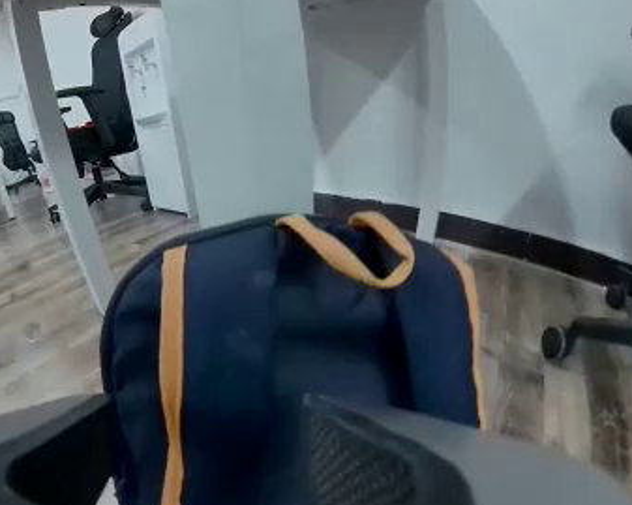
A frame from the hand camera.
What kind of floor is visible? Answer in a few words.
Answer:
Wood-look plank flooring
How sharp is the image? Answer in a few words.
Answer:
Somewhat soft and blurry
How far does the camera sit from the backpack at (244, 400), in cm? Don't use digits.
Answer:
eleven centimetres
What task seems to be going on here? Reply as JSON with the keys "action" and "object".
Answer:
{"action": "reaching for or handling", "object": "dark blue backpack with orange trim"}
